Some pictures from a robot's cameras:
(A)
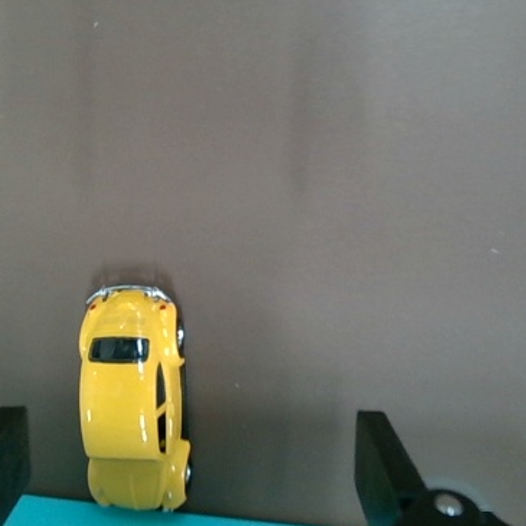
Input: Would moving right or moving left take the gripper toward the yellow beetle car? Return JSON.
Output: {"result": "left"}
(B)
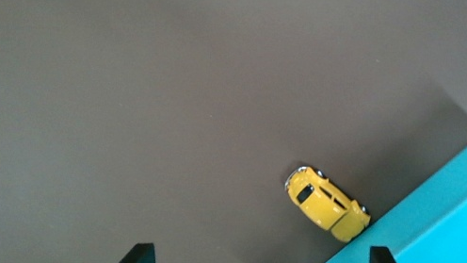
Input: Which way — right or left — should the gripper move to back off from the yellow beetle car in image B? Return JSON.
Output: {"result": "left"}
